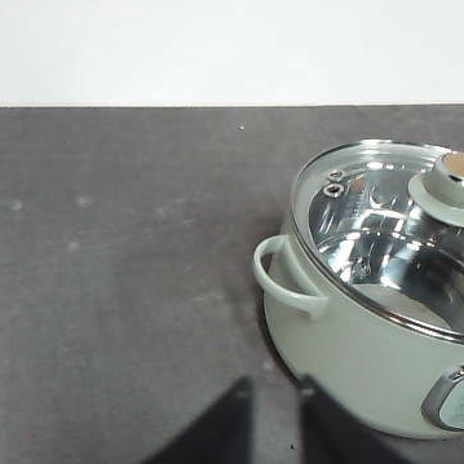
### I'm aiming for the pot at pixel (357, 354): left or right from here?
right

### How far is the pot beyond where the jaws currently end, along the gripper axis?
25.2 centimetres

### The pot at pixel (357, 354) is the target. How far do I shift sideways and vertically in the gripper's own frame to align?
5.7 centimetres right, then 12.5 centimetres down

